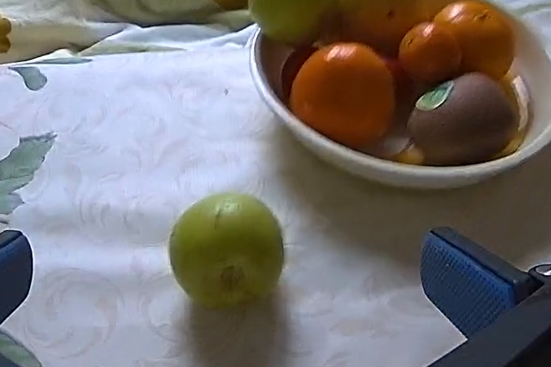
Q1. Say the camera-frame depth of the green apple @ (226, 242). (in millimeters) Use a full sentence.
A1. The range from the camera to the green apple @ (226, 242) is 246 millimeters.

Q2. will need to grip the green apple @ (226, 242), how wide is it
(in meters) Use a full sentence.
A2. Side to side, the width of the green apple @ (226, 242) is about 0.049 meters.

